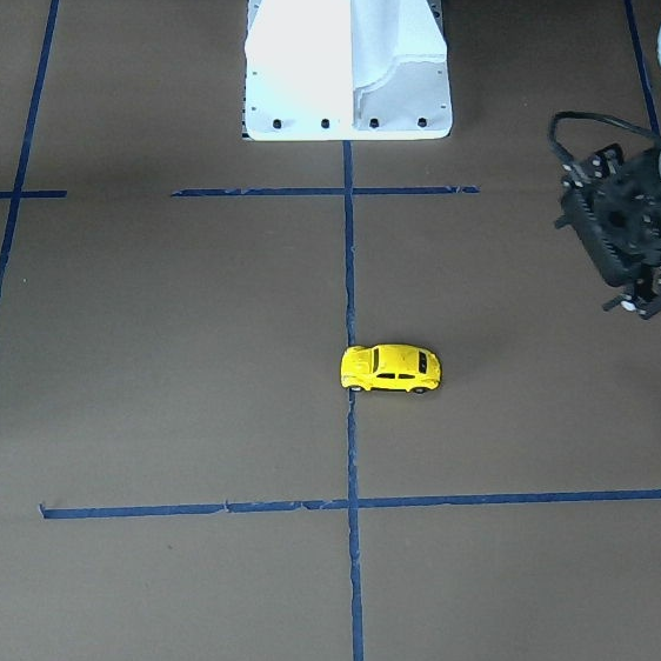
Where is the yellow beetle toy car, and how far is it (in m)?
(414, 368), 0.866 m
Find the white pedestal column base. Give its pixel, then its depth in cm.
(327, 58), 100.4 cm
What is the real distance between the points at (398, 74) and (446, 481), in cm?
55.5
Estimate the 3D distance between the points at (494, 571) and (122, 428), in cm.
41.3
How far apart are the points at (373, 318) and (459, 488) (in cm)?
22.1
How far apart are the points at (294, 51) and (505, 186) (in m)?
0.33
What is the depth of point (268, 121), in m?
1.01
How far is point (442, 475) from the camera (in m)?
0.85
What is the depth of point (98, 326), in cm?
90.6
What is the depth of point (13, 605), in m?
0.78
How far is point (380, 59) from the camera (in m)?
1.03
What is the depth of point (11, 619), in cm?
77.4
